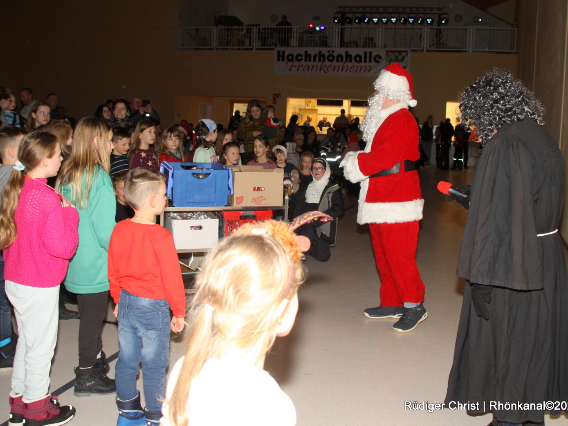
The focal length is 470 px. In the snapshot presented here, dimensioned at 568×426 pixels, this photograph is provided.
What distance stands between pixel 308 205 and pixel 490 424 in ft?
12.0

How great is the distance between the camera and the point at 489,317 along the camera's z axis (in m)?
2.33

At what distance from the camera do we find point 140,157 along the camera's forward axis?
4.82 meters

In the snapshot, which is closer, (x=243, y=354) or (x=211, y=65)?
(x=243, y=354)

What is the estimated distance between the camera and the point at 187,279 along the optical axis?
15.2 feet

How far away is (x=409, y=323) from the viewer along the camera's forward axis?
12.4 ft

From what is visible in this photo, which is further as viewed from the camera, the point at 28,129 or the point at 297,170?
the point at 297,170

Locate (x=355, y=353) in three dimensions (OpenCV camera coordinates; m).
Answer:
(0.52, 1.01, 3.41)

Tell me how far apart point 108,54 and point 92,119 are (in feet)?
53.0

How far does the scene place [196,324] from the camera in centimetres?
120

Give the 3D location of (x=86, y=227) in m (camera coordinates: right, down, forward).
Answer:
(-1.12, 0.08, 2.64)

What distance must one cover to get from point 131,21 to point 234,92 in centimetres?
450

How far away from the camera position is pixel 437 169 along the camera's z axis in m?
17.4

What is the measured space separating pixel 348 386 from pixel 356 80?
14509 mm

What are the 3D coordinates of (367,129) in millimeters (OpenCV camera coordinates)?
(678, -681, 3869)

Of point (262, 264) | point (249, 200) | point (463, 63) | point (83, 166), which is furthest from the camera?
point (463, 63)

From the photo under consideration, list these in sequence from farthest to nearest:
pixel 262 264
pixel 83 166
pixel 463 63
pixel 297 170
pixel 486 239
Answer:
pixel 463 63 > pixel 297 170 > pixel 83 166 > pixel 486 239 > pixel 262 264

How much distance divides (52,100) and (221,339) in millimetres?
8336

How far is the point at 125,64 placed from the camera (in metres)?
17.1

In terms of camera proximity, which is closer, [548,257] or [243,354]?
[243,354]

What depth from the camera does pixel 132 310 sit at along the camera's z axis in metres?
2.25

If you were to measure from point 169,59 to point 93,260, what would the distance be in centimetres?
1559

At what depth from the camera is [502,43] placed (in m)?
16.1
